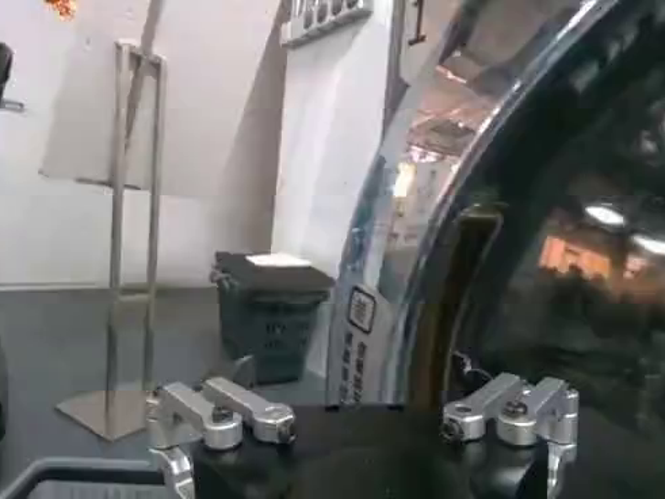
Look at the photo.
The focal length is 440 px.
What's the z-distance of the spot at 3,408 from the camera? 32.7 inches
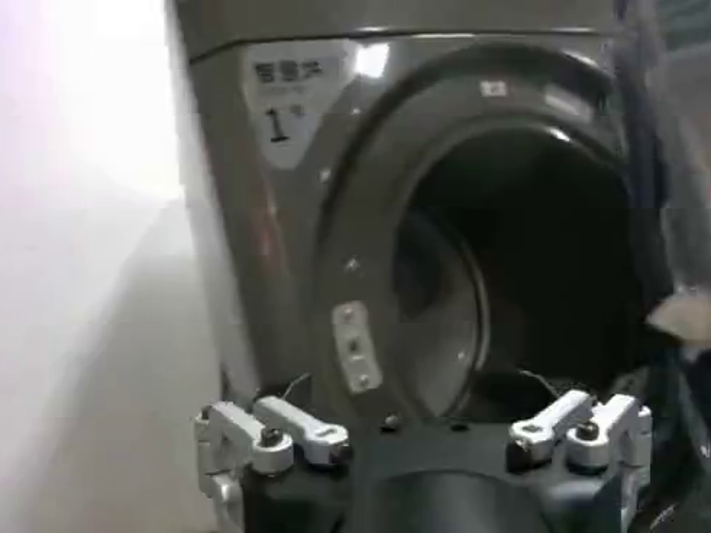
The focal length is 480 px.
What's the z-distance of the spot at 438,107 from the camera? 19.4 inches
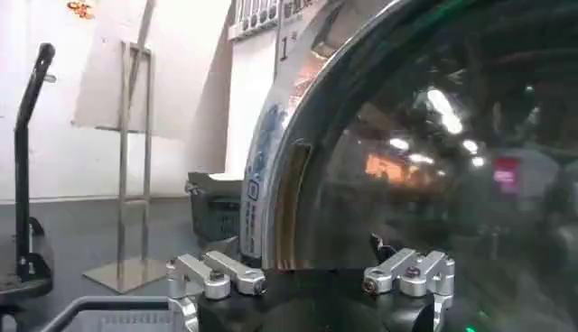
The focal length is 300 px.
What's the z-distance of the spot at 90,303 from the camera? 26.7 inches
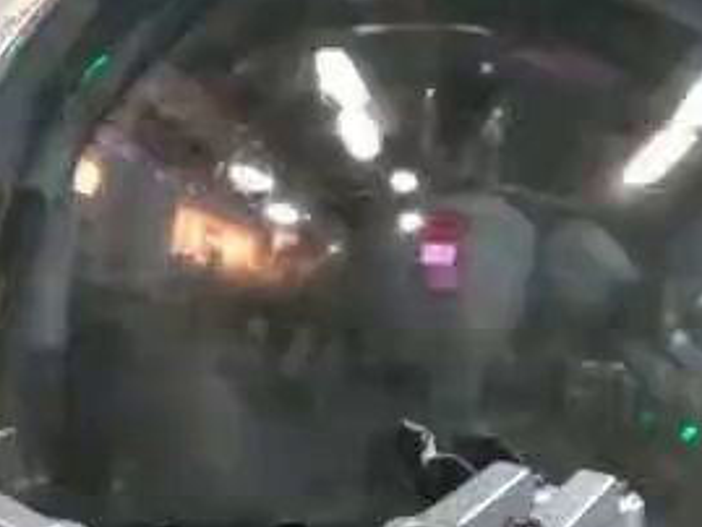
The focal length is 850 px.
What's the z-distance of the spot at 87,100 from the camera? 13.9 inches
